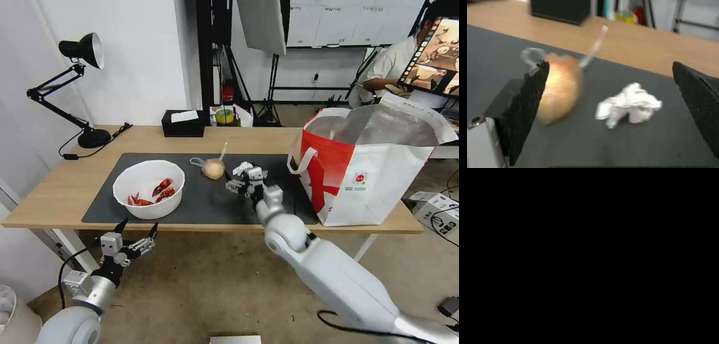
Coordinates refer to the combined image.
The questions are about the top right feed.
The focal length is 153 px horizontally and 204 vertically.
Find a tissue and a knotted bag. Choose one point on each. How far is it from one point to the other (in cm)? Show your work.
Tissue: at (630, 104), depth ≈ 22.2 cm
Knotted bag: at (559, 86), depth ≈ 22.0 cm
Difference in the image plane ≈ 10.4 cm
Depth difference = 22.2 - 22.0 = 0.2 cm
Straight-line distance = √(difference in the image plane² + depth difference²) = √(10.4² + 0.2²) = 10.4 cm
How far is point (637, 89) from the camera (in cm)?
23.0
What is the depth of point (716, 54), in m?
0.438
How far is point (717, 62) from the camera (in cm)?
41.0
